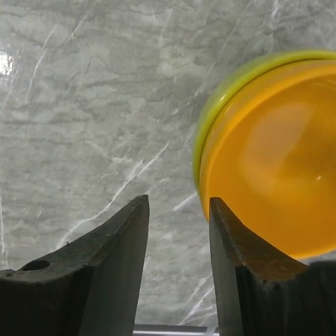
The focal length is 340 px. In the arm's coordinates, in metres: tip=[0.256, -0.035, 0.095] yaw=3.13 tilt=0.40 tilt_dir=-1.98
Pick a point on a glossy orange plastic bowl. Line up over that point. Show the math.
Glossy orange plastic bowl: at (315, 159)
Where the gripper would land: (161, 128)
Error right in the picture ~ 0.093 m
Error up in the picture ~ -0.013 m
Picture right, in the arm's axes = (cos(yaw), sin(yaw)) = (cos(3.13), sin(3.13)) = (-1.000, 0.012)
Picture up, in the arm's axes = (-sin(yaw), cos(yaw)) = (-0.012, -1.000)
Move = error right * picture right + error up * picture up = 0.093 * (-1.000, 0.012) + (-0.013) * (-0.012, -1.000) = (-0.093, 0.014) m
Target = tip + move = (0.256, -0.035) + (-0.093, 0.014) = (0.163, -0.021) m
Distance to move = sqrt((-0.093)**2 + 0.014**2) = 0.094 m
Lined up before the move (within 0.02 m)? 0.094 >= 0.02, so no
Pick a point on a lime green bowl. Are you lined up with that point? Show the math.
Lime green bowl: at (202, 135)
Where the gripper would land: (161, 128)
Error right in the picture ~ 0.017 m
Error up in the picture ~ 0.018 m, ignoring height (the point only appears below the landing spot because of the viewpoint)
Picture right, in the arm's axes = (cos(yaw), sin(yaw)) = (cos(3.13), sin(3.13)) = (-1.000, 0.012)
Picture up, in the arm's axes = (-sin(yaw), cos(yaw)) = (-0.012, -1.000)
Move = error right * picture right + error up * picture up = 0.017 * (-1.000, 0.012) + 0.018 * (-0.012, -1.000) = (-0.017, -0.018) m
Target = tip + move = (0.256, -0.035) + (-0.017, -0.018) = (0.239, -0.053) m
Distance to move = sqrt((-0.017)**2 + (-0.018)**2) = 0.025 m
Lined up (within 0.02 m)? 0.025 >= 0.02, so no
